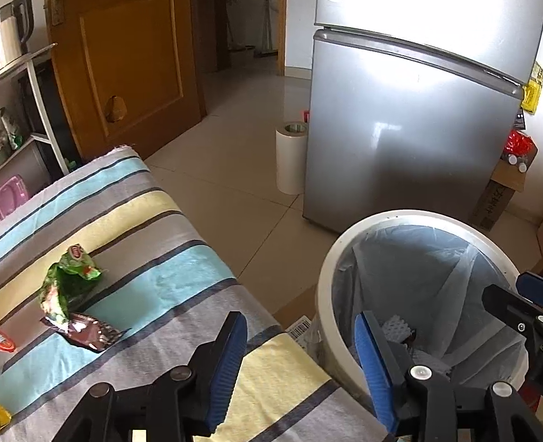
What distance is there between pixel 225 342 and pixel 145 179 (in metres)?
0.273

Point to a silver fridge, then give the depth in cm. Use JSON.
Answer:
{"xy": [416, 104], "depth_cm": 51.8}

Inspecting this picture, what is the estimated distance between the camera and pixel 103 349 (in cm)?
15.6

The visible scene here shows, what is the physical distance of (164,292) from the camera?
0.198m

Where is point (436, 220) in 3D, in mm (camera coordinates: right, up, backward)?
(198, 4, -303)

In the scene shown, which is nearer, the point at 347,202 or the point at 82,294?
the point at 82,294

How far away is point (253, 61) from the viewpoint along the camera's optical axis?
2.914 metres

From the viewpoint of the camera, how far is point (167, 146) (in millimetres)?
1428

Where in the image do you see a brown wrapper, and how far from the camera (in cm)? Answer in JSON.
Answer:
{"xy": [88, 331], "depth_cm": 15.8}

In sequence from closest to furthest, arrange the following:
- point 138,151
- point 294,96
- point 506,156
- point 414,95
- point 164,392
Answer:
point 164,392 → point 414,95 → point 506,156 → point 138,151 → point 294,96

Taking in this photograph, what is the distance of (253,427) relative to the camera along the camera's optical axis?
0.130 metres

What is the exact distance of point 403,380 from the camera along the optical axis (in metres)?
0.066

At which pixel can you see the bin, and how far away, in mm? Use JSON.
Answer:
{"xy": [329, 272], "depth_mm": 256}

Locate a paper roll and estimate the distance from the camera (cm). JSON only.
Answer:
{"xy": [291, 159], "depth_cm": 97.4}

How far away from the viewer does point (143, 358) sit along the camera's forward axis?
0.161m

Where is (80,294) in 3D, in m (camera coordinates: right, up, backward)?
(-0.157, -0.055, -0.188)

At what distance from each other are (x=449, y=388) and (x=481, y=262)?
30.1 cm

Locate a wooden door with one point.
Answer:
(119, 24)

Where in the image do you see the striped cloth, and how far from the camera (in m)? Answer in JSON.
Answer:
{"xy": [158, 272], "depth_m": 0.212}

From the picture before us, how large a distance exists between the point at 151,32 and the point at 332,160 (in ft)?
3.569

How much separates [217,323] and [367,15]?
0.612m

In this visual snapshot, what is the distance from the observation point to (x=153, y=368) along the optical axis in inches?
6.15

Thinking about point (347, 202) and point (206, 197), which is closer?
point (347, 202)
